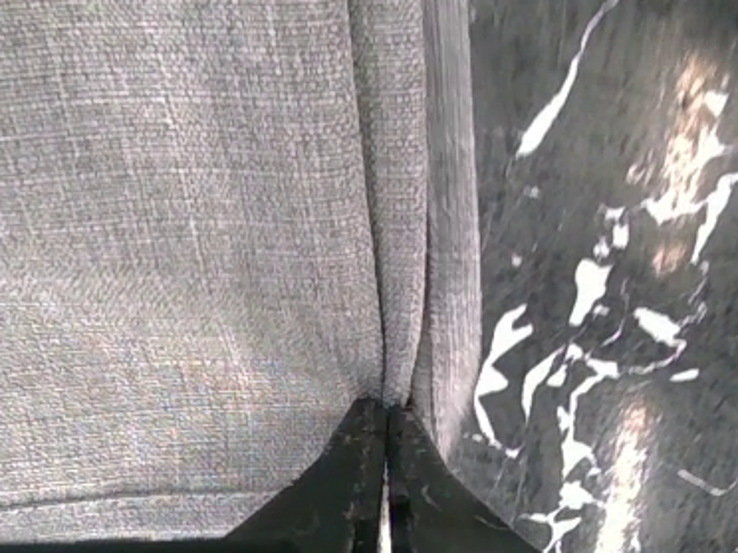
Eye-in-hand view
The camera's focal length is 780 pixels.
Operator: What's the distance from my viewpoint to pixel (x=127, y=66) in cm? Format: JSON
Robot: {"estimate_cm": 12.1}
Operator: Between pixel (x=127, y=66) and pixel (x=183, y=415), what's the distance in cm? Format: JSON
Robot: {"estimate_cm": 6.7}
Operator: am i right that pixel (x=14, y=111) is further from camera than pixel (x=637, y=137)
Format: JSON
Robot: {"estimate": false}
